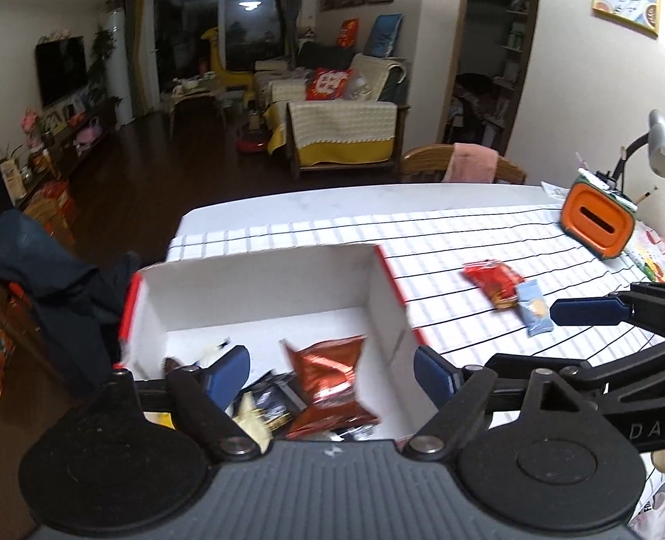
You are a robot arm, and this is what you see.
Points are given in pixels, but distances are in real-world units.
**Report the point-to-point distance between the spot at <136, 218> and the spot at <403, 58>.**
2.13 meters

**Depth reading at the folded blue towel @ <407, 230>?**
Not in frame

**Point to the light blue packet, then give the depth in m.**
<534, 308>, 0.40 meters

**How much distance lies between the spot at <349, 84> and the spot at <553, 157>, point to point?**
1.61 meters

